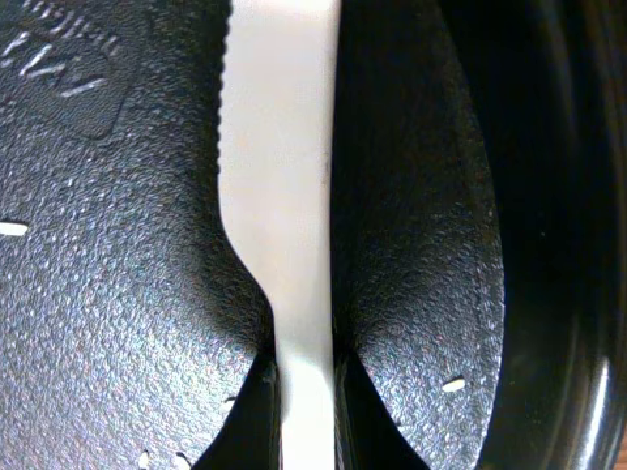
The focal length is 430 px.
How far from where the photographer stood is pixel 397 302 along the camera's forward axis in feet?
0.320

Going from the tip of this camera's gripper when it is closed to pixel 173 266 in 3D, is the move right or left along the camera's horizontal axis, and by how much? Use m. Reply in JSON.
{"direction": "left", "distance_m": 0.031}

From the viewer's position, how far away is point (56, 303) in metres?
0.097

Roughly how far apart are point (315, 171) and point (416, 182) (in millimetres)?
21

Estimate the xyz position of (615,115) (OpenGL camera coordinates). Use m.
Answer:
(0.060, 0.024, -0.084)

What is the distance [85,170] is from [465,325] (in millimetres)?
91

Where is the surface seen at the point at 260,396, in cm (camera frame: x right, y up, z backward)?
(-0.9, -2.8, -7.5)

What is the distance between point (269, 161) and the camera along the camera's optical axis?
0.288 feet

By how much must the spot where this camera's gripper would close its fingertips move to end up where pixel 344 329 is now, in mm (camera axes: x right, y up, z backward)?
(8, 12, -4)

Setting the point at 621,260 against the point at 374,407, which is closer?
the point at 374,407

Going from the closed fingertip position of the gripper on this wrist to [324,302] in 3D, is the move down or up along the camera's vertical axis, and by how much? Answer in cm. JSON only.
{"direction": "up", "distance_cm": 1.9}

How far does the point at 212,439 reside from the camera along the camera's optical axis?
4.32 inches

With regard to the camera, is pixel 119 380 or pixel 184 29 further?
pixel 119 380

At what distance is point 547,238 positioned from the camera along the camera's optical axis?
0.305ft

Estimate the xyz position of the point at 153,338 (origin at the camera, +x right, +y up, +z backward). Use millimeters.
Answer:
(-38, -25, -100)

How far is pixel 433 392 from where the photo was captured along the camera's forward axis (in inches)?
4.05

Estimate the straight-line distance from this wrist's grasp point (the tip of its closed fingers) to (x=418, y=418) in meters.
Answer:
0.030

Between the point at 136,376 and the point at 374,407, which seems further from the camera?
the point at 136,376

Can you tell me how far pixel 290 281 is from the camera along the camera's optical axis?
0.314 feet

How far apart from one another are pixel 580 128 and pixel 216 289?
0.084 meters

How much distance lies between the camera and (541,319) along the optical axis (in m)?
0.098

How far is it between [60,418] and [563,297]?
0.128 m

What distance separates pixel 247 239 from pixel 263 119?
26mm

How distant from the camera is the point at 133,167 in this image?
87mm

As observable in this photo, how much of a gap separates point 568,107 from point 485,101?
0.053ft
